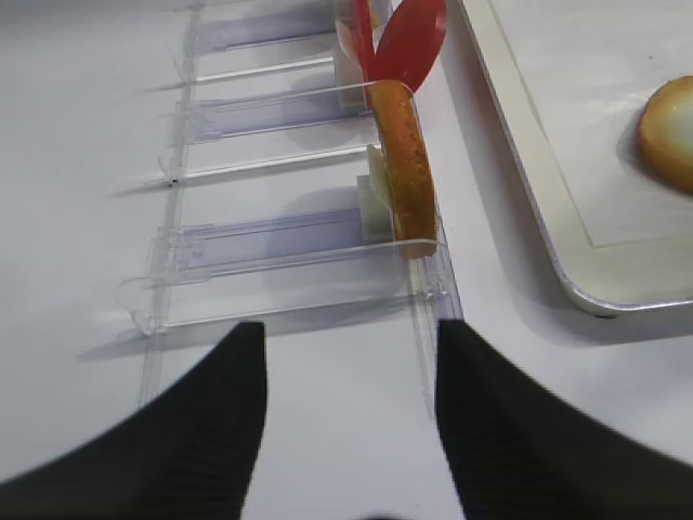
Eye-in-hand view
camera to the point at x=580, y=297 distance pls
29.5 cm

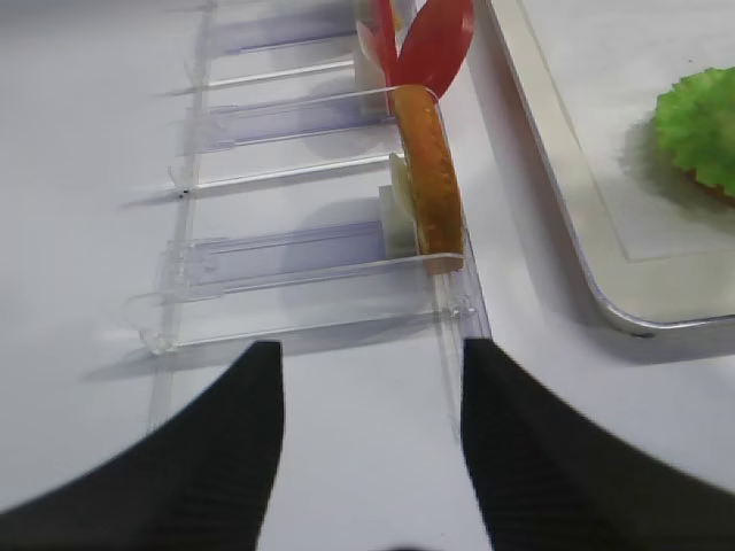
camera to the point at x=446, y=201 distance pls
26.4 cm

